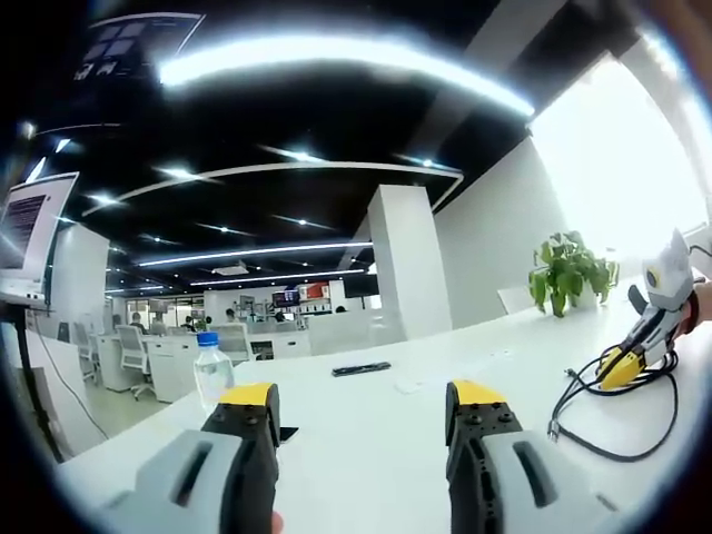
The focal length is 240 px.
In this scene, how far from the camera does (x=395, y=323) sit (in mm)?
1102

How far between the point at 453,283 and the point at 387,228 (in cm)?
168.0

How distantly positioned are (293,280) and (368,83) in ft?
14.721

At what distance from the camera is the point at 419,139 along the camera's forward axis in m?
2.463

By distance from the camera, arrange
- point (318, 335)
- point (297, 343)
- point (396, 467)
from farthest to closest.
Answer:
point (297, 343) → point (318, 335) → point (396, 467)

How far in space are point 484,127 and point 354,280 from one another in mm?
3002

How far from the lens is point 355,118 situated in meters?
2.095

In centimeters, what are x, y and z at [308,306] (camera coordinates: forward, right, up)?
(505.0, -122.5, -77.6)

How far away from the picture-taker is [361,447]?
0.203 m

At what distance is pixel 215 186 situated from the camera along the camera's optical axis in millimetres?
2735

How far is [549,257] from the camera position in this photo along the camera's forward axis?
699 mm

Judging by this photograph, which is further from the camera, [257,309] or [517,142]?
[257,309]

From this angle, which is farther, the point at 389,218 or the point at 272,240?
the point at 272,240

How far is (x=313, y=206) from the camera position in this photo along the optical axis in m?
3.769

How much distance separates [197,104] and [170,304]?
4.595 meters

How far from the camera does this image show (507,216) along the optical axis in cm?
255.3

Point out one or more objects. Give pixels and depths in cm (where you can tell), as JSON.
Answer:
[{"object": "tabletop", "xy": [378, 428], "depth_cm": 24.6}, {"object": "water bottle", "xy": [213, 371]}]

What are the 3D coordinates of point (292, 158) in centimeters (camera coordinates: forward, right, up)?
(252.8, -87.8, 137.1)
